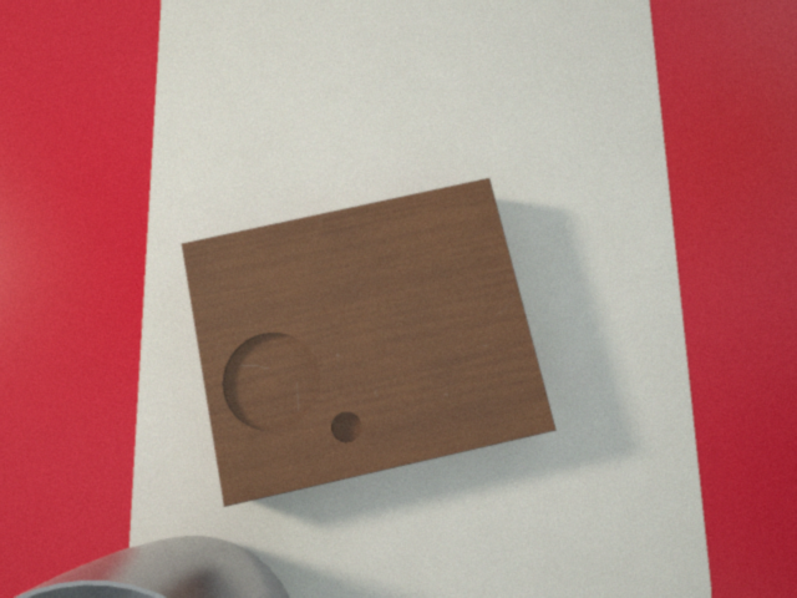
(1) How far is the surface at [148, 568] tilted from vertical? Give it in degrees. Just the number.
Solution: 1
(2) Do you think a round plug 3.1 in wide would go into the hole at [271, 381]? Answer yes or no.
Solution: No
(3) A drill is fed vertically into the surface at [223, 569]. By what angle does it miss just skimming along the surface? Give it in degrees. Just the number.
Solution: 4
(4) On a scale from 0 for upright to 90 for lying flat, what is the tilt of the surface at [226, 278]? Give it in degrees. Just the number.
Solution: 90
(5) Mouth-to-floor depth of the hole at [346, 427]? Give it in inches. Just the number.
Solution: 0.2
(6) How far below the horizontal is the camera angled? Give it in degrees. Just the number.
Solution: 80
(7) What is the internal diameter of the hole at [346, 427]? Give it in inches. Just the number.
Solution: 0.5
